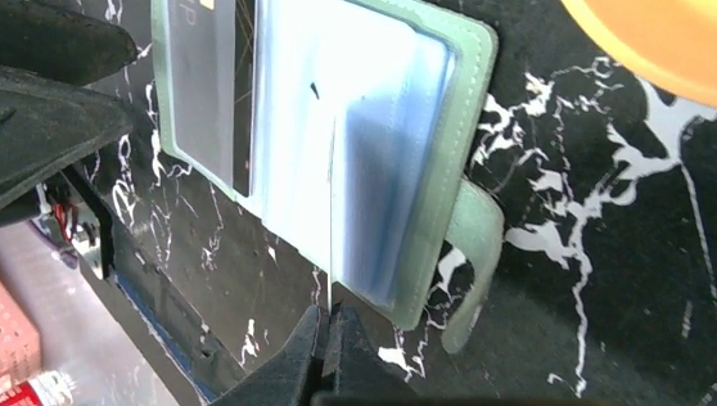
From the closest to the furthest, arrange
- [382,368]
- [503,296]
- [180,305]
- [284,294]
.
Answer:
1. [382,368]
2. [503,296]
3. [284,294]
4. [180,305]

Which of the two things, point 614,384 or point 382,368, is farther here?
point 614,384

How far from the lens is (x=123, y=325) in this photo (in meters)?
0.439

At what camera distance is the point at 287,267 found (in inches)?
9.54

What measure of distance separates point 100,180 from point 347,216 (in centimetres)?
24.4

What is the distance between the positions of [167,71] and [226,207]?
0.065 meters

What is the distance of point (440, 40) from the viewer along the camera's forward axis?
145mm

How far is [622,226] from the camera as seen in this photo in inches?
5.23

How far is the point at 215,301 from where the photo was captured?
305 mm

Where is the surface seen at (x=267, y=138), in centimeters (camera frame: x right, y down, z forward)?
(-3.3, -2.3, 20.6)

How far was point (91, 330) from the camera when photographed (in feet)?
1.725

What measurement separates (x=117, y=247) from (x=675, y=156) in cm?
37.4

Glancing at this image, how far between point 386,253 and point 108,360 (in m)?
0.441

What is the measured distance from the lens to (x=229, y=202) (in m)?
0.260

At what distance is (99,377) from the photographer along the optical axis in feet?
1.865

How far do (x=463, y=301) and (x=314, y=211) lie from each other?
0.205ft

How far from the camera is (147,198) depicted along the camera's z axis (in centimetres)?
32.5

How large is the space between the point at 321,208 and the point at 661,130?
112 millimetres

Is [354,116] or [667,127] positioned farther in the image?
[354,116]

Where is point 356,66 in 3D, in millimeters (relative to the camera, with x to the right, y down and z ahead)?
(-1, -39, 165)

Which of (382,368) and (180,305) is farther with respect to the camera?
(180,305)

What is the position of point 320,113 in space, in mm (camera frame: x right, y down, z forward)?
(-12, -28, 182)

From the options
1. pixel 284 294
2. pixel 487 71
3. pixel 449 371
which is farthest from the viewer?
pixel 284 294
